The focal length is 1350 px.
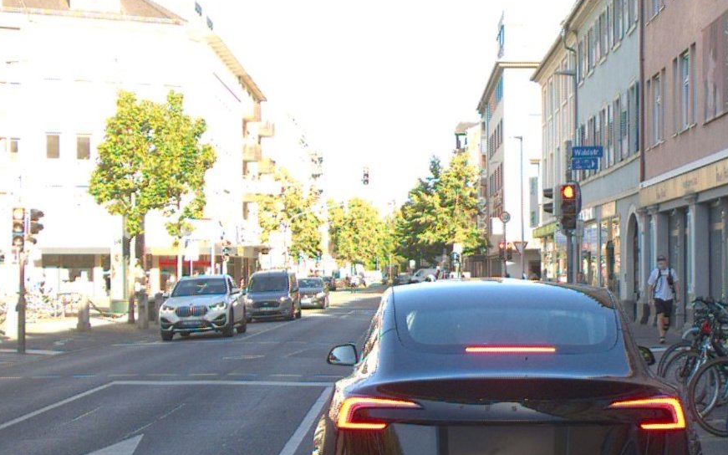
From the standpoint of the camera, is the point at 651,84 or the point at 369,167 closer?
the point at 651,84

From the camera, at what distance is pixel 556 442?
569 centimetres

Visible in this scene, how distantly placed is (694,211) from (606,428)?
2737cm

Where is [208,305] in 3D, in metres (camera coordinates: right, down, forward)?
(-3.93, 1.90, 34.64)

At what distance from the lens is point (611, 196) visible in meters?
45.5

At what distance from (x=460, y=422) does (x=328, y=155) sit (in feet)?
194

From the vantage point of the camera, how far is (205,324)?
3470 centimetres

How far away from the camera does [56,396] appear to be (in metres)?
17.9

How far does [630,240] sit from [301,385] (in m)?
26.2

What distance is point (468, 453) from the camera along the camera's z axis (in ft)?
18.5

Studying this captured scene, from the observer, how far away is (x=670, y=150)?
35.4 metres

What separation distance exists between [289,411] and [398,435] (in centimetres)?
920

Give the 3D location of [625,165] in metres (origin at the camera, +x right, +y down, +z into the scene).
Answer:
(8.36, -1.91, 42.76)

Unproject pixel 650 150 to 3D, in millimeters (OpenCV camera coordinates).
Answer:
(8218, -2098, 38243)

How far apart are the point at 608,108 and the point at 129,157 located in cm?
1610

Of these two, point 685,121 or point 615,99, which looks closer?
point 685,121

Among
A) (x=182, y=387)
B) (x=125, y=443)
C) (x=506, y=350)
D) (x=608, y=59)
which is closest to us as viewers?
(x=506, y=350)

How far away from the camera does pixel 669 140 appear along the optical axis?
3548 centimetres

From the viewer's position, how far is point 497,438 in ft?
18.6

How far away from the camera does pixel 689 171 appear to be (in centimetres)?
3266

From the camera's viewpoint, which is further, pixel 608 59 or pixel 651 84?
pixel 608 59

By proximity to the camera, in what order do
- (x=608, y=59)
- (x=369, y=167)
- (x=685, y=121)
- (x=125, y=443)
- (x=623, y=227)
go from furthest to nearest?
1. (x=369, y=167)
2. (x=608, y=59)
3. (x=623, y=227)
4. (x=685, y=121)
5. (x=125, y=443)

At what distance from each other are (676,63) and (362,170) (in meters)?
31.0
